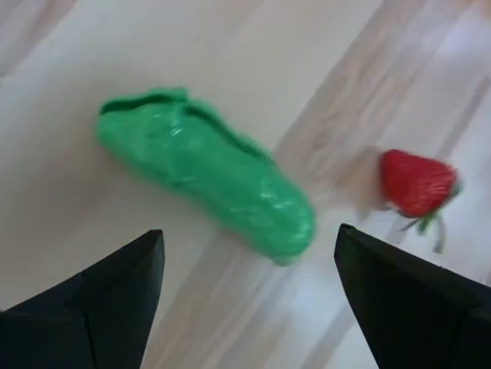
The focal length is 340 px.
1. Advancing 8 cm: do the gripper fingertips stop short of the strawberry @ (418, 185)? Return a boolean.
false
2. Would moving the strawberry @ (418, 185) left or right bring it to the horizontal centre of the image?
left
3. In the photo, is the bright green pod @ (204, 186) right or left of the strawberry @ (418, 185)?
left
